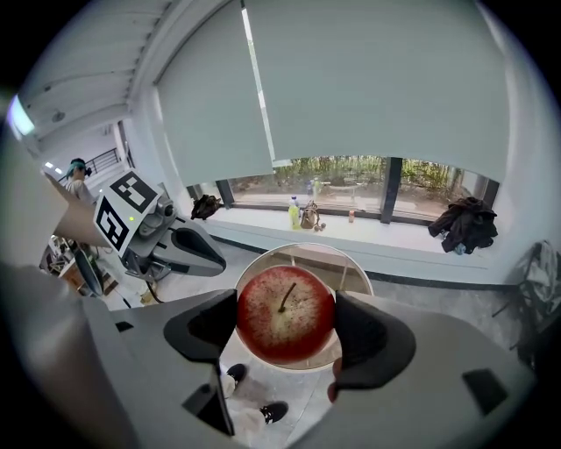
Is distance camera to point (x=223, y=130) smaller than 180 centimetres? Yes
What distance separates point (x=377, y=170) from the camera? 85.8 centimetres
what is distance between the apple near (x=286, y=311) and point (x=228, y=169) 147.9 centimetres
